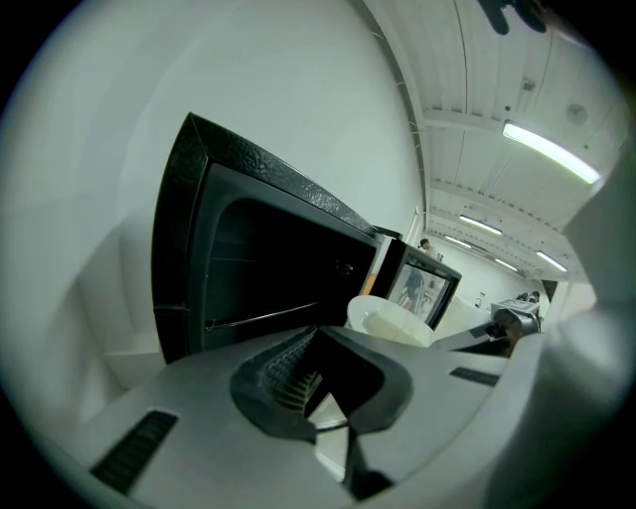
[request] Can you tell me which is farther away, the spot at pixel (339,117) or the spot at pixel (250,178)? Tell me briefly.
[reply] The spot at pixel (339,117) is farther.
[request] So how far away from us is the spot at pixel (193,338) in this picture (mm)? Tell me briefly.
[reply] About 83 mm from the camera.
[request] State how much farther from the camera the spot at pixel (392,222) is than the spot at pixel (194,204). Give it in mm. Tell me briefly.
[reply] Around 1774 mm, I think.
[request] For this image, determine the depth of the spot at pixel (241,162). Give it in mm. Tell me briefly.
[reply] About 75 mm from the camera.
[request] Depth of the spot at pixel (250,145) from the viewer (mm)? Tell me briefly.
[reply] Close to 74 mm.
